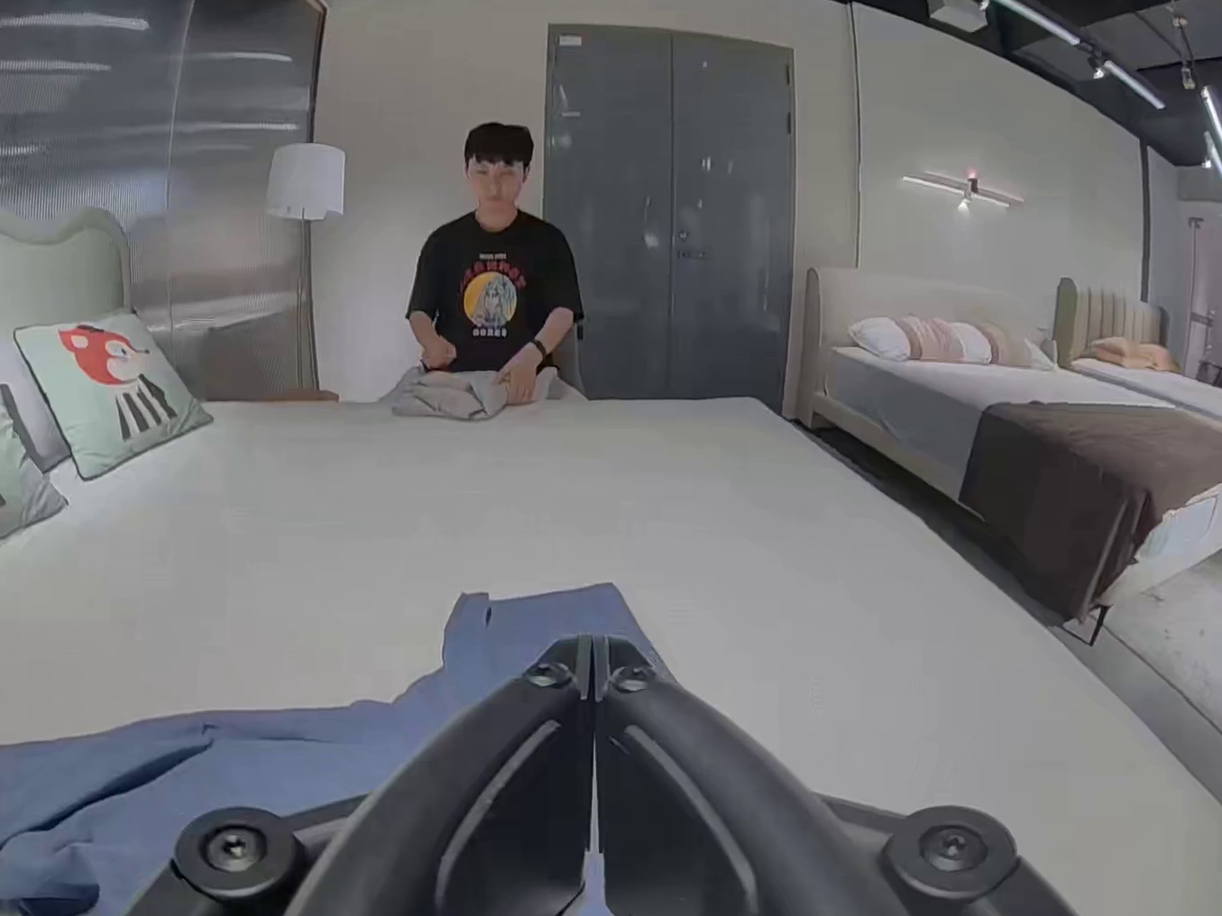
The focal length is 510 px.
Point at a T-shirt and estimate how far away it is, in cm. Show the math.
Pixel: (489, 292)
Edges: (433, 320), (564, 240)
Span in the image = √((564 - 433)² + (320 - 240)²) = 153 px
Actual span ≈ 46.2 cm
Depth = focal length × actual span / span in the image = 510 × 46.2 / 153 = 154.0 cm
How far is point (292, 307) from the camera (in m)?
2.390
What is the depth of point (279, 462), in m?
0.832
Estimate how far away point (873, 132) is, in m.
2.581
